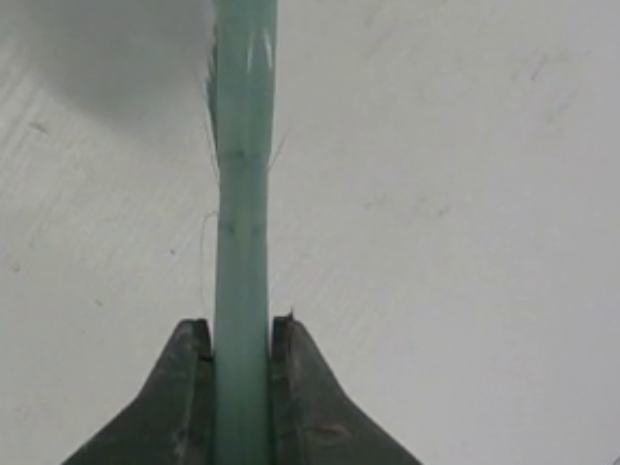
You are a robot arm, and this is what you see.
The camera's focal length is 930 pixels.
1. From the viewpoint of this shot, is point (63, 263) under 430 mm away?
Yes
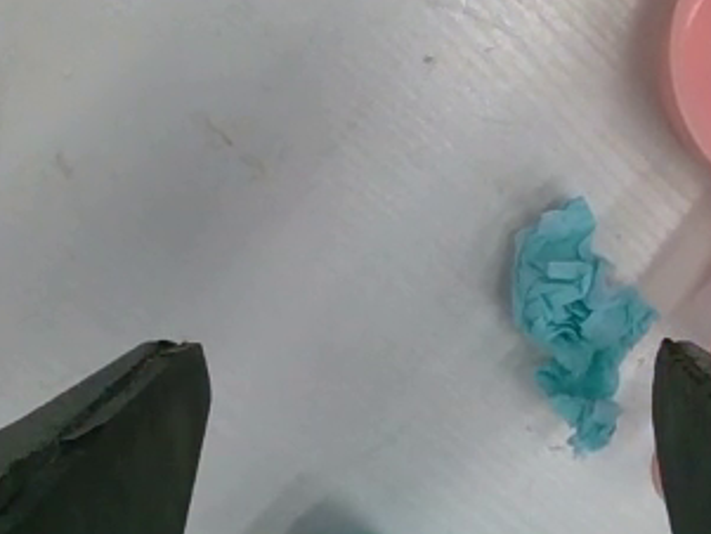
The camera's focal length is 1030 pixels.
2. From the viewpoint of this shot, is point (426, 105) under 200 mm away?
No
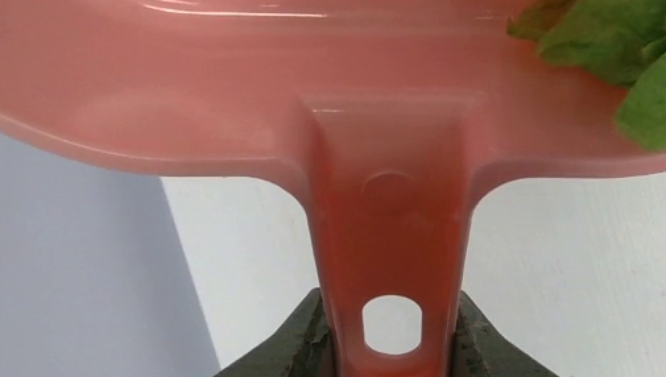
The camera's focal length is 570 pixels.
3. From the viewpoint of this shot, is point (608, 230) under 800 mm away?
Yes
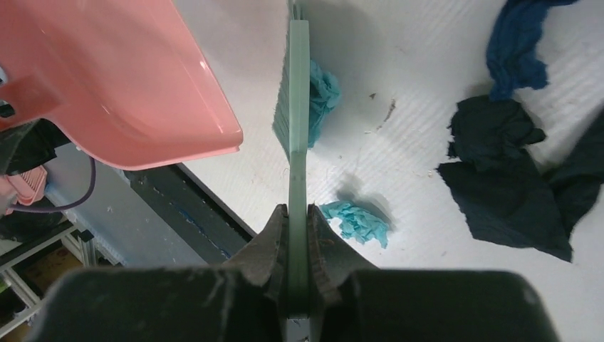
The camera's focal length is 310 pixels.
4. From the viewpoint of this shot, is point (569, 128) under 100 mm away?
No
